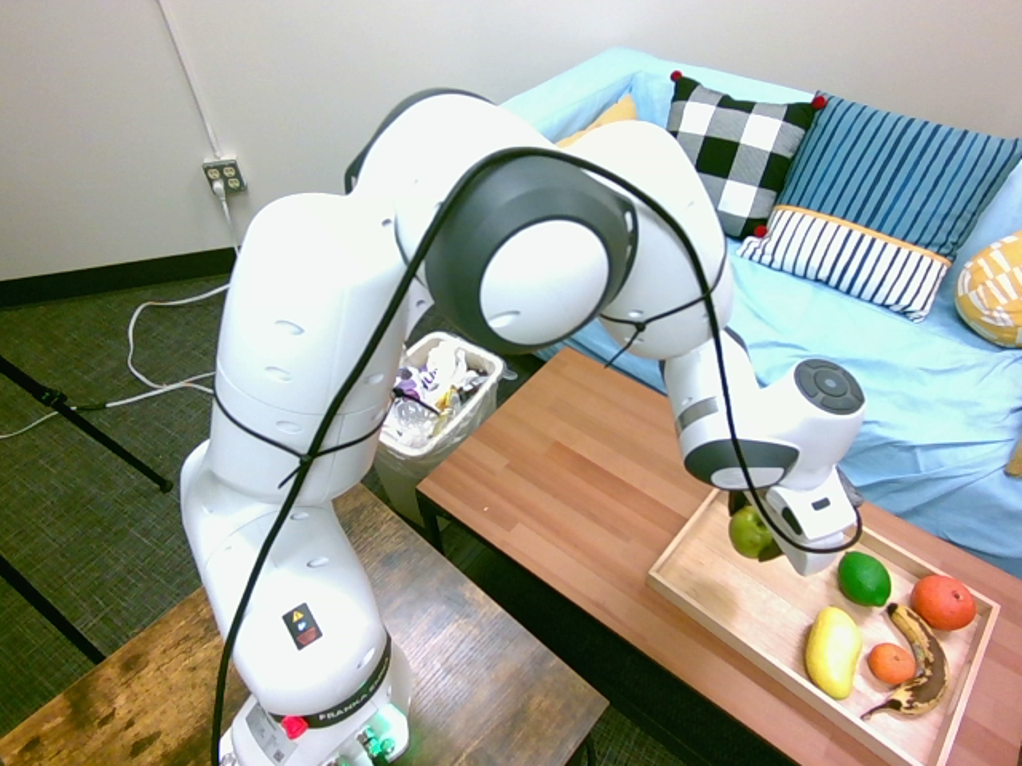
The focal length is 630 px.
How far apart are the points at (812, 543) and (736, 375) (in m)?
0.207
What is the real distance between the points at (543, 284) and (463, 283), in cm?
4.0
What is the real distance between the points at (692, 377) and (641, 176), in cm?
32.5
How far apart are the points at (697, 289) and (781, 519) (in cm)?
43.2
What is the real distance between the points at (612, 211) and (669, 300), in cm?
11.9
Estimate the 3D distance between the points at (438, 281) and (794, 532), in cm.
57.9
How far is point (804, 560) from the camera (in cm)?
72.5
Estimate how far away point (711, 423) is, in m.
0.626
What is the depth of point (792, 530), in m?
0.731
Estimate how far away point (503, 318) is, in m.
0.327
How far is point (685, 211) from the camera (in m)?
0.401
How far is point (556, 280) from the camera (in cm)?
31.6
